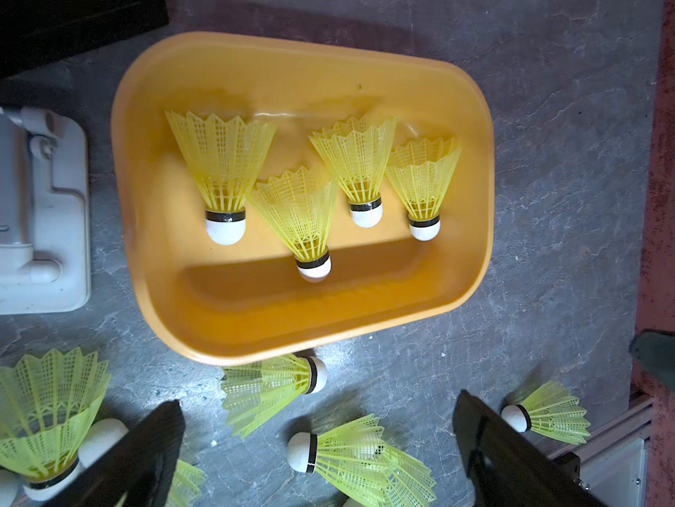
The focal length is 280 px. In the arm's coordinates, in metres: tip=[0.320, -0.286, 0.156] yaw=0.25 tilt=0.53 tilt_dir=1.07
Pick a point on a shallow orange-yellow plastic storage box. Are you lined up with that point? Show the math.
Shallow orange-yellow plastic storage box: at (228, 305)
Spot straight below the gripper: (256, 307)
Offset right in the image ≈ -0.019 m
Offset up in the image ≈ 0.002 m
Image right, in the arm's axes = (cos(yaw), sin(yaw)) = (cos(0.25), sin(0.25)) = (0.969, 0.247)
Image up, in the arm's axes = (-sin(yaw), cos(yaw)) = (-0.247, 0.969)
Move = offset right × image right + offset up × image up = -0.019 × (0.969, 0.247) + 0.002 × (-0.247, 0.969) = (-0.019, -0.003) m
New position = tip + move = (0.320, -0.286) + (-0.019, -0.003) = (0.301, -0.289) m
Length of the move = √((-0.019)² + (-0.003)²) = 0.019 m
Lined up (within 0.02 m)? 0.019 < 0.02, so yes
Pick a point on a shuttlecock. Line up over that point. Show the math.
Shuttlecock: at (265, 396)
Spot straight below the gripper: (256, 307)
Offset right in the image ≈ -0.003 m
Offset up in the image ≈ -0.043 m
Image right, in the arm's axes = (cos(yaw), sin(yaw)) = (cos(0.25), sin(0.25)) = (0.969, 0.247)
Image up, in the arm's axes = (-sin(yaw), cos(yaw)) = (-0.247, 0.969)
Move = offset right × image right + offset up × image up = -0.003 × (0.969, 0.247) + (-0.043) × (-0.247, 0.969) = (0.008, -0.042) m
New position = tip + move = (0.320, -0.286) + (0.008, -0.042) = (0.328, -0.328) m
Length of the move = √(0.008² + (-0.042)²) = 0.043 m
Lined up already (within 0.02 m)? 0.043 ≥ 0.02, so no
